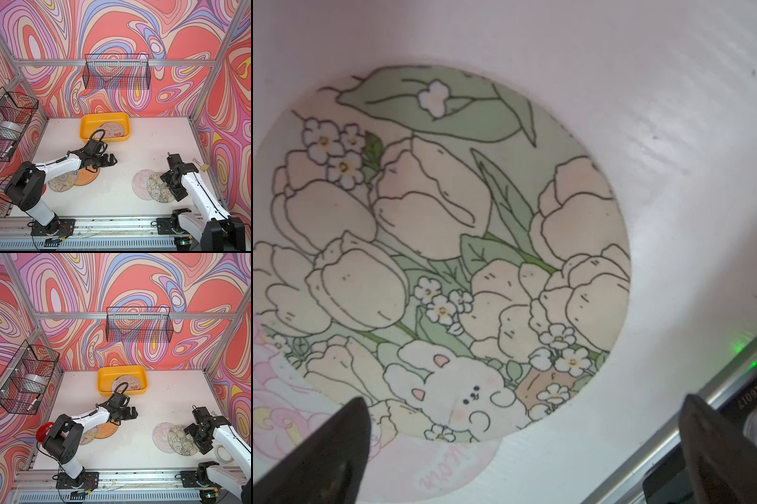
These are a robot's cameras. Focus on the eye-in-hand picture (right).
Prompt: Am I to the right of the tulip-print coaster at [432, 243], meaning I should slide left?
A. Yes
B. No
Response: A

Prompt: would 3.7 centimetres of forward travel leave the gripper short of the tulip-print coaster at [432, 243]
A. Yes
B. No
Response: A

